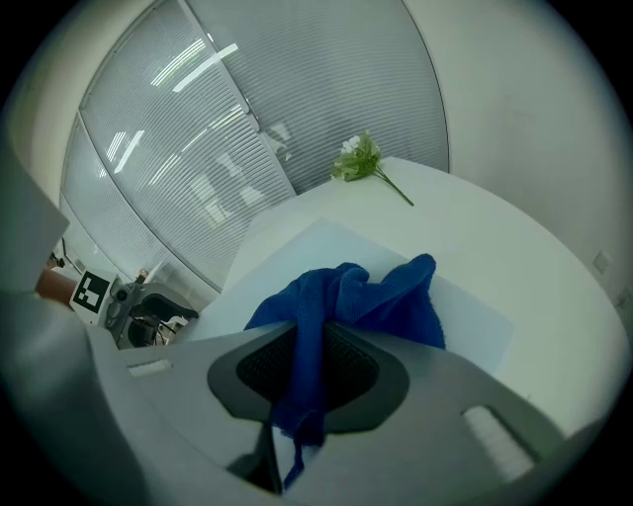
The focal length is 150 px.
From where this photo was taken, how far away is the spot at pixel (253, 179)? approx. 73.1cm
What's the camera's distance to the spot at pixel (381, 207)? approx. 27.6cm
Which is the more faraway one, the spot at pixel (267, 253) or the spot at pixel (306, 160)? the spot at pixel (306, 160)
The spot at pixel (181, 185) or the spot at pixel (399, 179): which one is nearer the camera? the spot at pixel (399, 179)
From the viewpoint of this shot, is the spot at pixel (384, 205) under 15cm away? no
